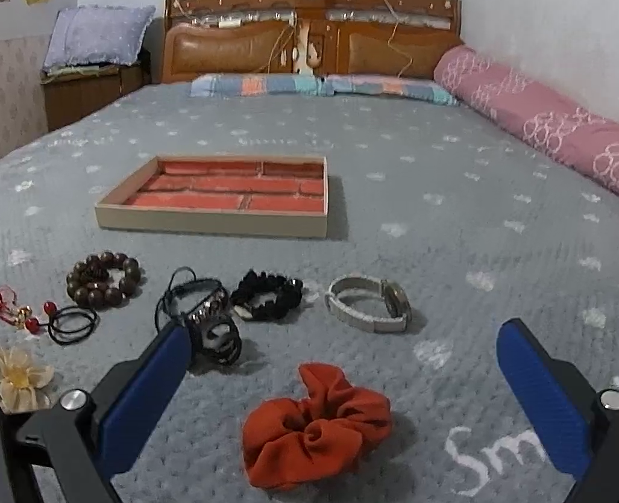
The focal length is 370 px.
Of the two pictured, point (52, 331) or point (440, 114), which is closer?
point (52, 331)

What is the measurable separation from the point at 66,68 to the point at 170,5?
738mm

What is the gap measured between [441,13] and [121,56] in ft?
6.266

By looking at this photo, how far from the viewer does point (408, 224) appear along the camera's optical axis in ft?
1.688

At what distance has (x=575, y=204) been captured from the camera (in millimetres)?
581

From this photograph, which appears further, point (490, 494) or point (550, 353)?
point (550, 353)

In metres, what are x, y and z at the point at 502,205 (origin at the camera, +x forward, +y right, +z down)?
(0.570, 0.328, -0.073)

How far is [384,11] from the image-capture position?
1825 millimetres

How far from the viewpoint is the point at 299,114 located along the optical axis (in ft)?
3.870

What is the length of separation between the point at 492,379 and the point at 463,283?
0.483 feet

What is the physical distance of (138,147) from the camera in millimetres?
839

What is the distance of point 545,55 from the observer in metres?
1.113

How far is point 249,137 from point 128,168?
33.5 centimetres

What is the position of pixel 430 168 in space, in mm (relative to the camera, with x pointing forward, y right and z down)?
(728, 250, -169)

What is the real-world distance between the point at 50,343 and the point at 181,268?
175mm

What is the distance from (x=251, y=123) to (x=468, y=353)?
94.2 cm

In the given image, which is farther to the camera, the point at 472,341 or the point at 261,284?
the point at 261,284

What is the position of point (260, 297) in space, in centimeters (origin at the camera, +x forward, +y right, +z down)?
(37.4, -5.0, 4.7)

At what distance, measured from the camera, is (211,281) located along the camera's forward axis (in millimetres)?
383

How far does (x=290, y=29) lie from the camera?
1.821m

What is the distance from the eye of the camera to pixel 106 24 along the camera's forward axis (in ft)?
5.277

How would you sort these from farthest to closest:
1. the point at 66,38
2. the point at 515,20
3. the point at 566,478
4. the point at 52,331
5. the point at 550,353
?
the point at 66,38 > the point at 515,20 > the point at 52,331 > the point at 550,353 > the point at 566,478

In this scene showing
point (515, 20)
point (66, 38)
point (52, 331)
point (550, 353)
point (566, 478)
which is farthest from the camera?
point (66, 38)
